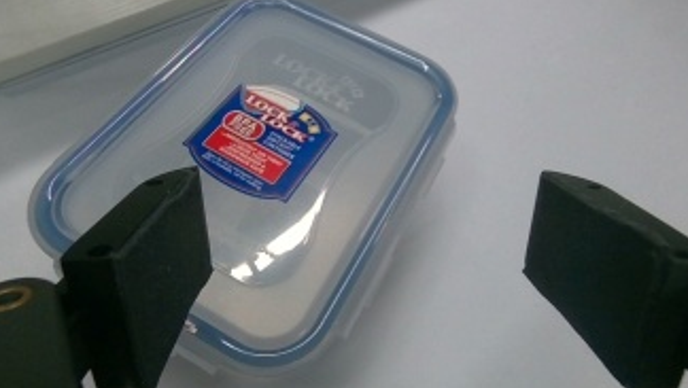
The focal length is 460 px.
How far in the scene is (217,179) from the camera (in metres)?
0.134

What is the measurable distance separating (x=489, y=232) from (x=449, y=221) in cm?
1.8

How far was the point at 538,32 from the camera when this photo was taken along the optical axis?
0.873 ft

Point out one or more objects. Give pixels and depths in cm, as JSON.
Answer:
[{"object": "container", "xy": [249, 179], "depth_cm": 13.6}]

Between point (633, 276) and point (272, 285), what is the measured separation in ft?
0.275

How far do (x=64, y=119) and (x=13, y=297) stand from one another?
15.1 centimetres

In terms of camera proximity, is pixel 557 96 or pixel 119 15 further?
pixel 557 96

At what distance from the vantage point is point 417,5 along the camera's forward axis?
26.5cm

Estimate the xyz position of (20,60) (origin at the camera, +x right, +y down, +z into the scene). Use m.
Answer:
(-0.136, -0.056, 0.193)

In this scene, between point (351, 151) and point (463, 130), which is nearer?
point (351, 151)

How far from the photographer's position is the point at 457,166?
0.688 feet

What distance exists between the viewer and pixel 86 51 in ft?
0.686

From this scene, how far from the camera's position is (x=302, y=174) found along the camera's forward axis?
13.8 centimetres

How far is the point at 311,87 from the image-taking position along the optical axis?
0.508ft

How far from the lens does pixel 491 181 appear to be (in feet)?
0.682

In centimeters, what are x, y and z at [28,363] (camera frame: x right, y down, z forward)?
(-4.0, 2.1, 5.6)

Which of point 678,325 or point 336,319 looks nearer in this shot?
point 678,325
